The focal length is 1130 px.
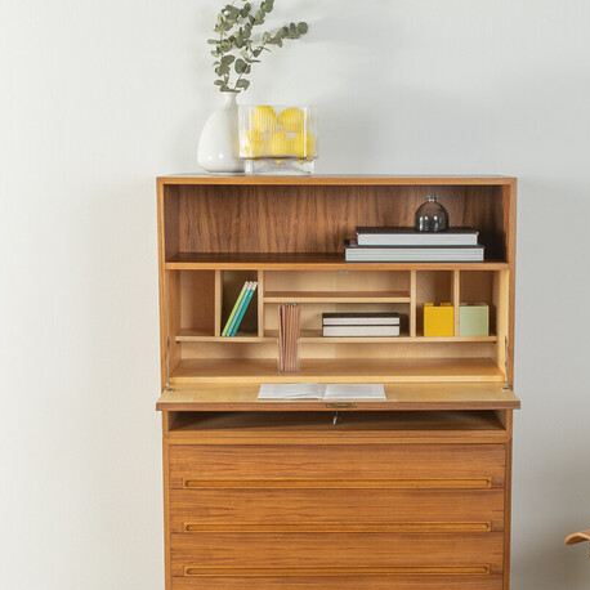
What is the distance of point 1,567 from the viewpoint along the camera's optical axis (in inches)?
166

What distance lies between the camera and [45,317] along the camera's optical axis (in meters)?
4.14

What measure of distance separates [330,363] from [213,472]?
2.12 feet

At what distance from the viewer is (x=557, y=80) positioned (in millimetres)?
4015

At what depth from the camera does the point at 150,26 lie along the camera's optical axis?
13.2ft

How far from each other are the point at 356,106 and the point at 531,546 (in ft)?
5.75

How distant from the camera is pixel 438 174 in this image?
13.4ft

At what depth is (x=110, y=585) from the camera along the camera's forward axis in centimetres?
422

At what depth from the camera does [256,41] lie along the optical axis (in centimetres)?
400

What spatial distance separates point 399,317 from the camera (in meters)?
4.06

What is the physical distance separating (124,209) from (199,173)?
30 centimetres

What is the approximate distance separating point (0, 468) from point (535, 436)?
1.99 meters

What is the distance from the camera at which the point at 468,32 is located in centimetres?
402

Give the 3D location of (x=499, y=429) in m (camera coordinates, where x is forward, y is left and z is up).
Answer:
(3.69, -0.67, -0.44)

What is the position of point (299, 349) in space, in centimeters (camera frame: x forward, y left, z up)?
(416, -2, -20)

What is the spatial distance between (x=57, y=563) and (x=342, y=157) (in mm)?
1841

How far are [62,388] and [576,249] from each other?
194cm

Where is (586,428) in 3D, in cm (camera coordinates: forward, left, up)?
(412, -108, -49)
